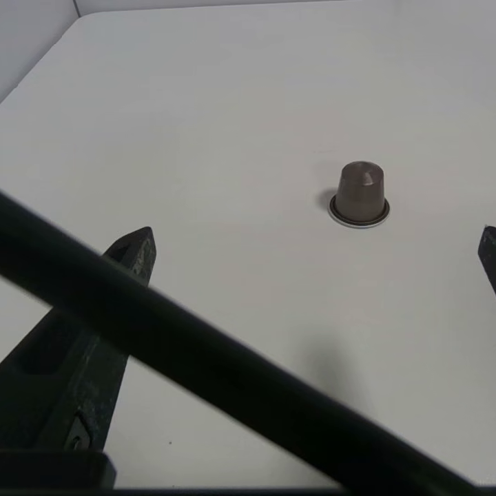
Query: Does the coffee capsule near (359, 193) surpass 20 millimetres in width?
Options: Yes | No
Result: Yes
